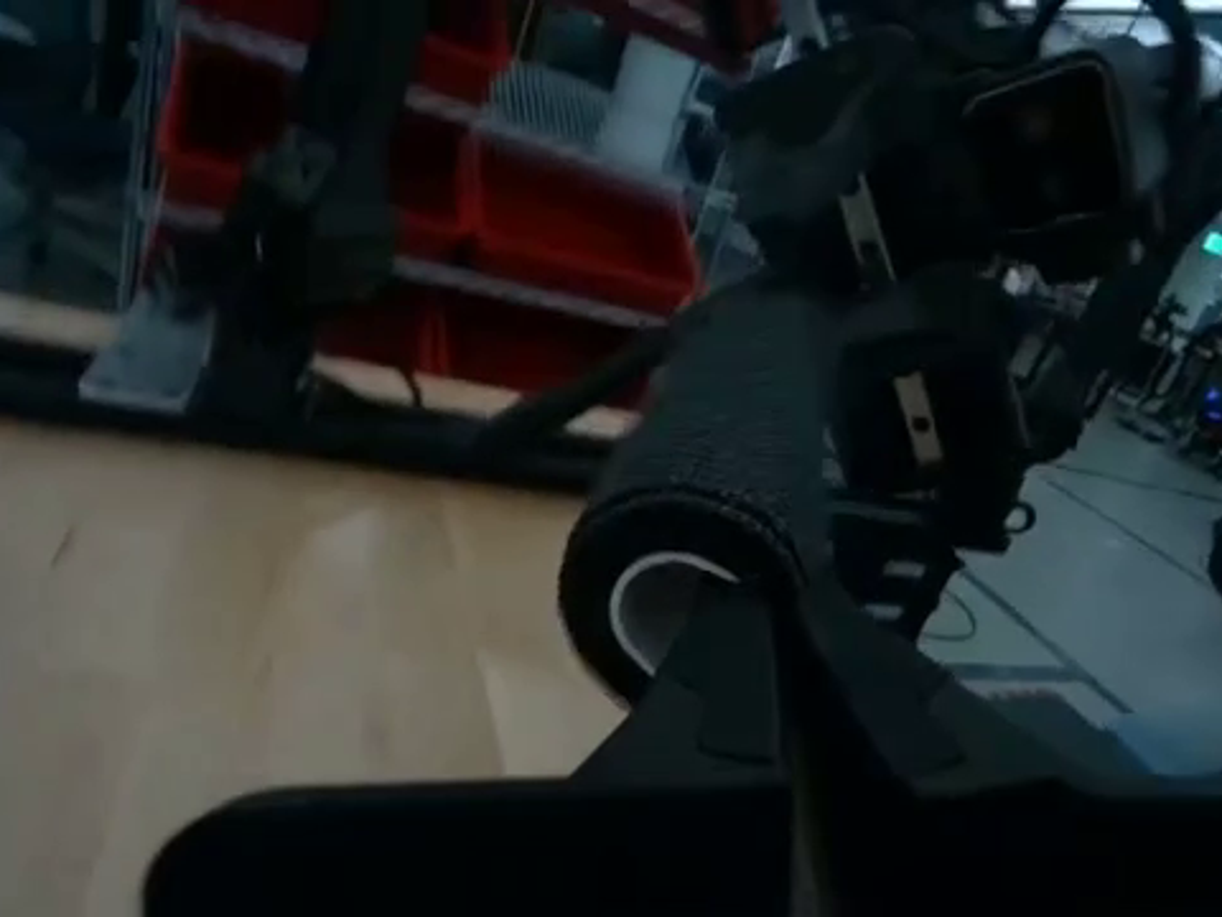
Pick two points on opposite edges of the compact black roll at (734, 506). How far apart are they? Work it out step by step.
Actual size: about 3.2 cm
Opposite edges: (619, 446), (827, 554)
Size in pixels = sqrt((827 - 619)^2 + (554 - 446)^2) = 234 px
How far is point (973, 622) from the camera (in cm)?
257.7
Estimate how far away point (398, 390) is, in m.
0.605
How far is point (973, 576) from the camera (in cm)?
295.4
